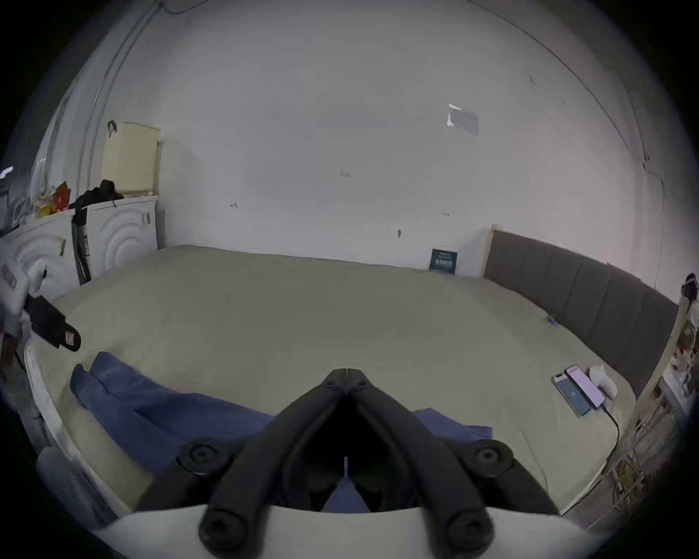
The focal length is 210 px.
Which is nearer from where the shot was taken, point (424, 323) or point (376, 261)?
point (424, 323)

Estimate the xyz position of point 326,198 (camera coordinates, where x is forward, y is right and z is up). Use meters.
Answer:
(1.065, -0.128, 0.442)

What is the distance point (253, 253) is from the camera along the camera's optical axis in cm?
111.0

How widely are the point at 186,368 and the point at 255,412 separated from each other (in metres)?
0.17

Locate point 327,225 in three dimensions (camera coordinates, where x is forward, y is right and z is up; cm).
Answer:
(111.3, -12.0, 30.3)

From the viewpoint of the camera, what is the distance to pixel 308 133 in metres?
0.94

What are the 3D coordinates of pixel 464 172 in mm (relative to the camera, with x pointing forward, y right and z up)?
(1011, 688, 643)

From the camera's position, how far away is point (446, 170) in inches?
39.79

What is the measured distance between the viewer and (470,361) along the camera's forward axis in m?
0.39

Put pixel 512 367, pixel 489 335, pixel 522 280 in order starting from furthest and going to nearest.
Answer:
pixel 522 280 > pixel 489 335 > pixel 512 367

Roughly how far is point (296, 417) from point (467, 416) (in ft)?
1.10

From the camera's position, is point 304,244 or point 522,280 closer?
point 522,280

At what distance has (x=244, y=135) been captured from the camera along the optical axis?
91.5 cm

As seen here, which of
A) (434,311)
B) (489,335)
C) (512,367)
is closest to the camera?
(512,367)

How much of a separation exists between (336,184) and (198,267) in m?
0.80

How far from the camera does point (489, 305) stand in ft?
2.25

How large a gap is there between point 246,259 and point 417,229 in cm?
94.3

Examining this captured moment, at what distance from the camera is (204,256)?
0.93 meters

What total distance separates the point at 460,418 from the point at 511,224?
140.1cm

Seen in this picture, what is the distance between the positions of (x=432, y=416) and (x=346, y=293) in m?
0.49

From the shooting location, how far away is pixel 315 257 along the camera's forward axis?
3.771 feet

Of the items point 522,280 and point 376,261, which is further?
point 376,261

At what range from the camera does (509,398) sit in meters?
0.28
